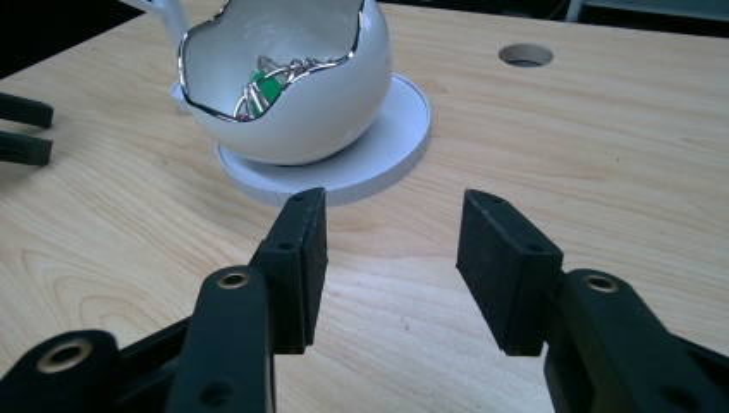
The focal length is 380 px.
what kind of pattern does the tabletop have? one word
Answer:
woodgrain
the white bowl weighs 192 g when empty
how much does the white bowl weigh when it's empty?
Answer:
192 g
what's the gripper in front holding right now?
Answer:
nothing, it's empty
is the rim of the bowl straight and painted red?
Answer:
no, the rim is wavy and silver.
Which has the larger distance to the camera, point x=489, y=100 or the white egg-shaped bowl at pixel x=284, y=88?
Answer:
point x=489, y=100
